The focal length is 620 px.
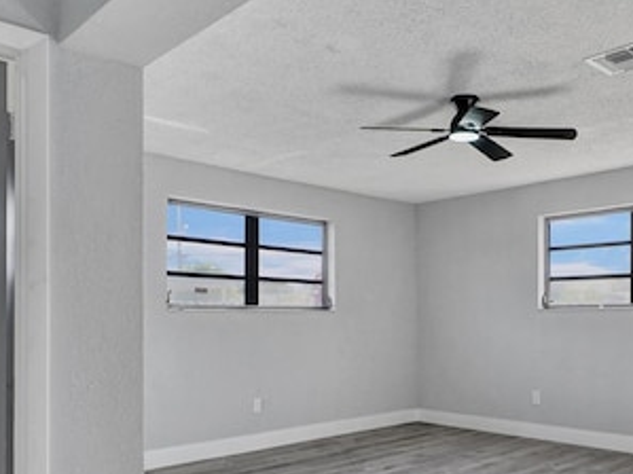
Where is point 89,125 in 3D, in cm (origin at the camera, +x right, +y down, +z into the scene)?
(-76, -36, 228)

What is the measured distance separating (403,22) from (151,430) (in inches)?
145

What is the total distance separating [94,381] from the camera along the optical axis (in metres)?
2.17

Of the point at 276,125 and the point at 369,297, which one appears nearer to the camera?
the point at 276,125

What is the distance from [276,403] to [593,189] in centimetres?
361

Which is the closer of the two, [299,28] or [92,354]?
[92,354]

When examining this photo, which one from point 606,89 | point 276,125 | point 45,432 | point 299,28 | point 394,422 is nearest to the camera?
point 45,432

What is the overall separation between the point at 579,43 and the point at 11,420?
298cm

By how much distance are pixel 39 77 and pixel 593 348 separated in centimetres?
511

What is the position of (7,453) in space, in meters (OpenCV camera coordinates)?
(-1.04, 0.74, 2.14)

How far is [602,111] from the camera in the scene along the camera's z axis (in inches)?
159

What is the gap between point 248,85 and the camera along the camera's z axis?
3805 millimetres

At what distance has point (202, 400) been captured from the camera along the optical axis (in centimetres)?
535

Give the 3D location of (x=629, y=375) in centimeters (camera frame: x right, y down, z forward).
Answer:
(283, 125, 527)

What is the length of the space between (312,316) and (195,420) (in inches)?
62.6

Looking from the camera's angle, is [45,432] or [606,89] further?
[606,89]

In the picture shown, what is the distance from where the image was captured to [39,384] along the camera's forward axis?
81.4 inches

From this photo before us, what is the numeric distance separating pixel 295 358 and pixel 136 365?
3.88 meters

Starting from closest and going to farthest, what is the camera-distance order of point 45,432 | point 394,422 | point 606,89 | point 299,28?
point 45,432, point 299,28, point 606,89, point 394,422

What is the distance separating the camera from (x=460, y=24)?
297 centimetres

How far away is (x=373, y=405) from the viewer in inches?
262

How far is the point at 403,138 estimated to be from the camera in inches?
189

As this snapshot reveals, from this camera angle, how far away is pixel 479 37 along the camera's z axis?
3.09 metres
